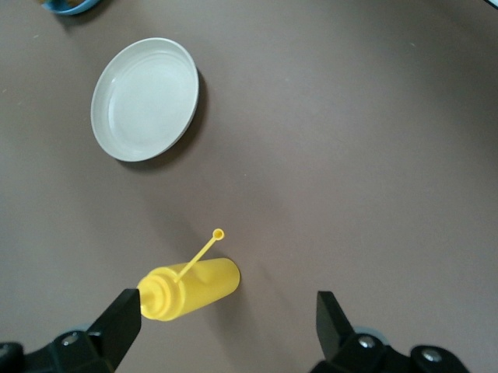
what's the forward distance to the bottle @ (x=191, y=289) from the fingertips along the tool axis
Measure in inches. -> 4.5 in
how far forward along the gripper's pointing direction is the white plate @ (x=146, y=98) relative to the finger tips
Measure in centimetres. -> 34.1 cm
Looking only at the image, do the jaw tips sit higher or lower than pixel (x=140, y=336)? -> higher
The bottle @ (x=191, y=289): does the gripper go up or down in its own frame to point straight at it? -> down
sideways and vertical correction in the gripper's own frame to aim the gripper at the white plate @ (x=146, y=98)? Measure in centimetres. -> left by 15.3 cm, then up by 16.6 cm
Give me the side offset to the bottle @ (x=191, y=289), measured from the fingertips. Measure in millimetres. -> left by 44 mm
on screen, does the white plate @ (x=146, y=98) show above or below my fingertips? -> above
